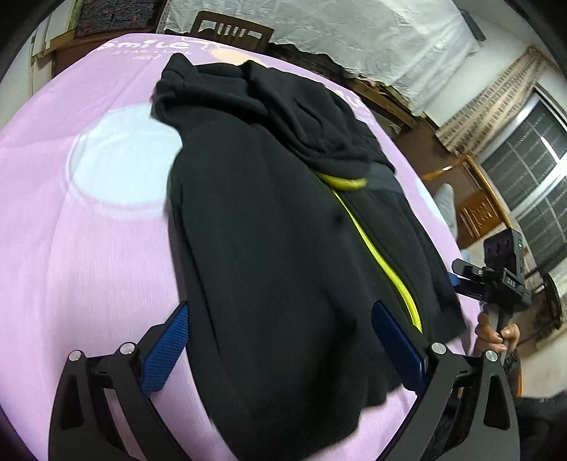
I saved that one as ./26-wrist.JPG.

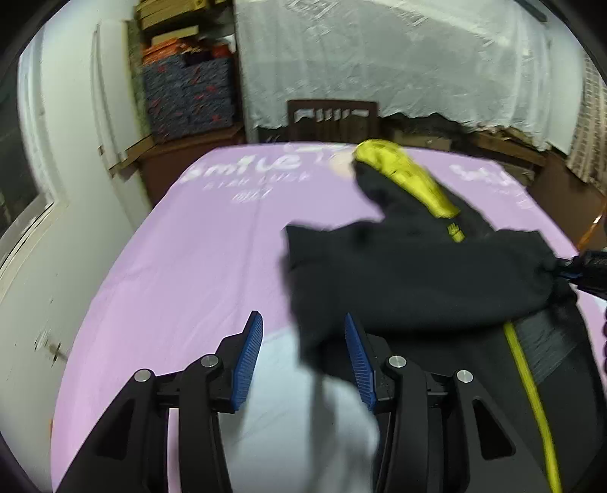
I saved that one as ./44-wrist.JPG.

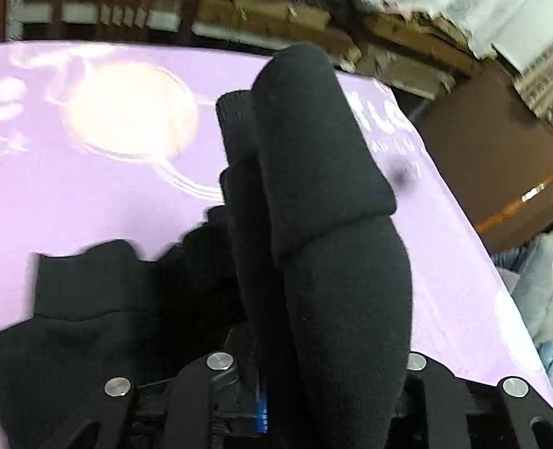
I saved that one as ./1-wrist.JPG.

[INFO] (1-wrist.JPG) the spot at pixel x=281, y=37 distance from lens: 106.7cm.
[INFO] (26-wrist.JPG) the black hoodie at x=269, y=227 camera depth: 15.7cm.
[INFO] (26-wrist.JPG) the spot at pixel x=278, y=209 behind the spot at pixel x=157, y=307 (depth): 6.4cm.
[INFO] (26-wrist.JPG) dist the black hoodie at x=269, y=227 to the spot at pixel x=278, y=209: 2.1cm.
